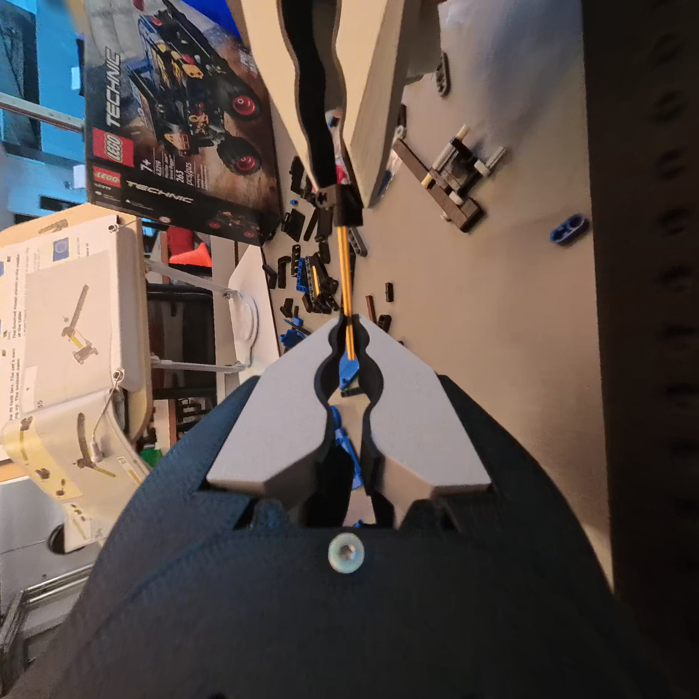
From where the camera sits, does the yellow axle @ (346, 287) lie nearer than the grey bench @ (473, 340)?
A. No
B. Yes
B
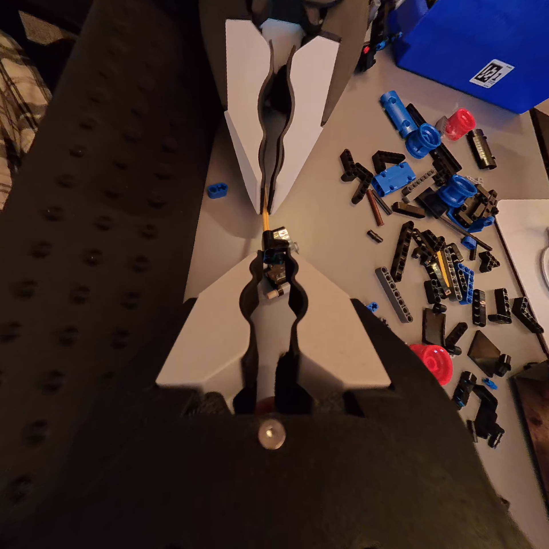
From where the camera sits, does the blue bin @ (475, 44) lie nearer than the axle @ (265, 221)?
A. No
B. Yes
A
